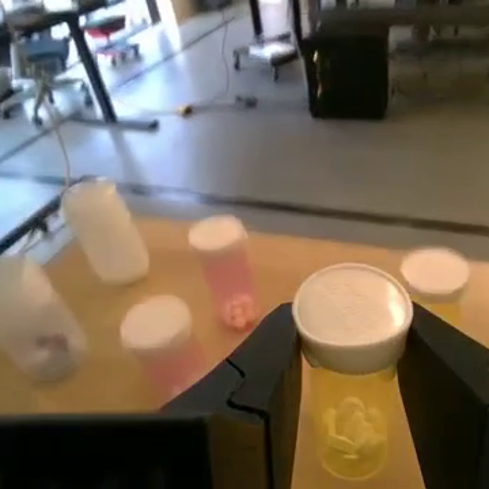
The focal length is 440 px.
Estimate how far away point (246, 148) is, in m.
2.579
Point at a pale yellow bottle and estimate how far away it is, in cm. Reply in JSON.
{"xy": [433, 266], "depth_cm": 17.4}
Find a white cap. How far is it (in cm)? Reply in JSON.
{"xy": [352, 303], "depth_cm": 9.3}
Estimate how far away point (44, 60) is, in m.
3.155
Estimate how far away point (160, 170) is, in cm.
249.2
